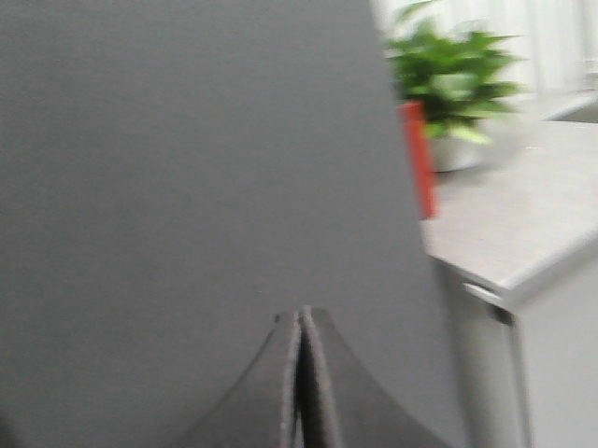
How far away from the viewer does the grey counter @ x=513, y=224 sit?
The depth is 31.0 inches.

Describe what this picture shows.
A large, flat dark grey surface fills most of the view, with a blurry green potted plant, a red object and a pale counter behind it on the right.

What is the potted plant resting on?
A pale counter

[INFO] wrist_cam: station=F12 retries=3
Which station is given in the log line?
F12

How far is the potted plant @ x=449, y=75 located from the grey counter @ x=513, y=224?
Close to 13.0 inches.

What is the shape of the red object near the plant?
A narrow upright strip

